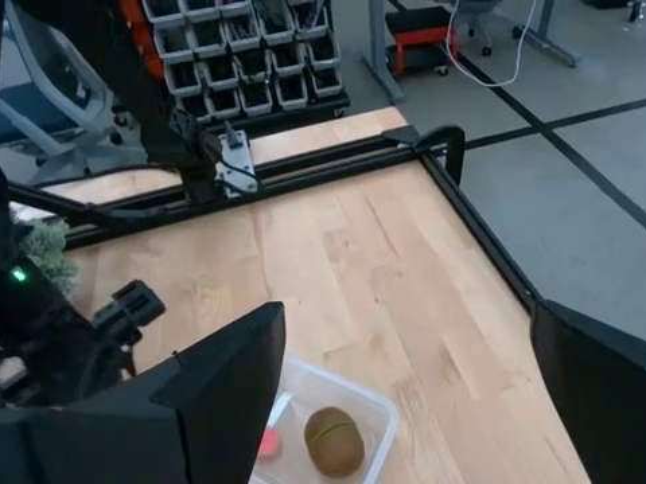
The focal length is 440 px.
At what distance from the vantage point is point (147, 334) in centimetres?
57.9

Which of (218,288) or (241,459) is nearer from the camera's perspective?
(241,459)

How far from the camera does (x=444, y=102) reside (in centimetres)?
246.3

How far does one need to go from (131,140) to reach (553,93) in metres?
2.398

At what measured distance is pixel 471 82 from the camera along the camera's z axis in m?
2.589

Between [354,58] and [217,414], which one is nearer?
[217,414]

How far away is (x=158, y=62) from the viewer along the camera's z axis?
2.218m

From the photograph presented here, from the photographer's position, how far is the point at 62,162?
212.9cm

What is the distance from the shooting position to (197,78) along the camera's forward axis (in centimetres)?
220.4

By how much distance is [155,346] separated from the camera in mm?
564

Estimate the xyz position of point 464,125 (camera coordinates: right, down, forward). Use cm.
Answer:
(76.3, -62.4, 227.9)

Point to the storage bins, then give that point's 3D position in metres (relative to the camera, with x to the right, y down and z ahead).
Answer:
[249,55], at (-0.354, -0.915, 2.183)

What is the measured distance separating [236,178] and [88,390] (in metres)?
0.428

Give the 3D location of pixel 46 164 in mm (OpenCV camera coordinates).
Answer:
(-1278, -360, 2149)

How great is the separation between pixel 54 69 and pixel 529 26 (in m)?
2.846

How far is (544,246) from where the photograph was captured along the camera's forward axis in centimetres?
162.7

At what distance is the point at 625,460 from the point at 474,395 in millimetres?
425

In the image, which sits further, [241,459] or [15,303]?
[15,303]
